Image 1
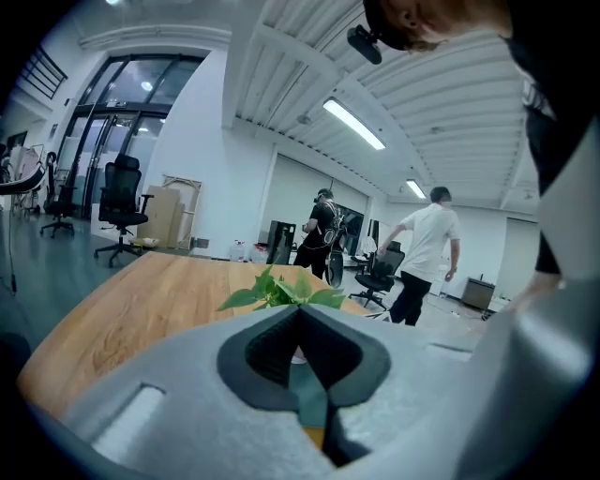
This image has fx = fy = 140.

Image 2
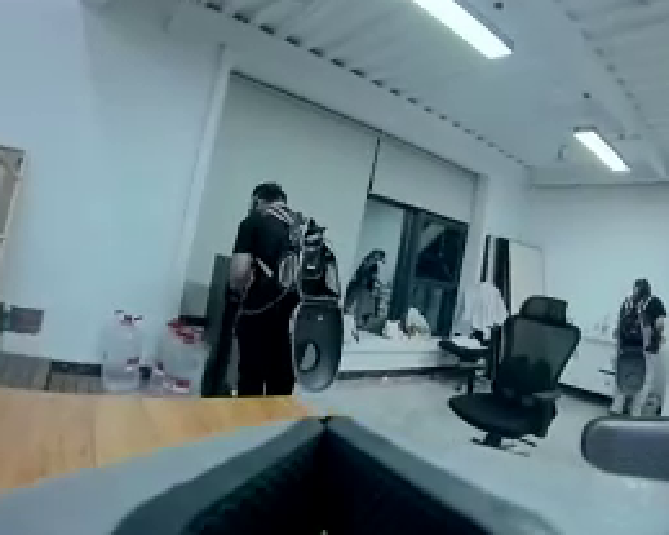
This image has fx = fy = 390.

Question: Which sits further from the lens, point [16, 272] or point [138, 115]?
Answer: Point [138, 115]

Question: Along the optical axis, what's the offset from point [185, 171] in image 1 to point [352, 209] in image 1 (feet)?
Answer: Around 8.1 feet

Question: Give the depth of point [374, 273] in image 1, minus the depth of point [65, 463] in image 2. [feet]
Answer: 5.8 feet

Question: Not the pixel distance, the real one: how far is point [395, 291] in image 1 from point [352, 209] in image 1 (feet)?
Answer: Around 9.0 feet

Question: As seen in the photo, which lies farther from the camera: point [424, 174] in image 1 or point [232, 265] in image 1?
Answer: Point [424, 174] in image 1

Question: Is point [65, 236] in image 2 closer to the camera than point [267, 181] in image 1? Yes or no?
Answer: Yes

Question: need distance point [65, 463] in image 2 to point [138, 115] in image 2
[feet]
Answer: Around 8.5 feet

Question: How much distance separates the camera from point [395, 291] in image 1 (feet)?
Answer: Around 9.9 feet

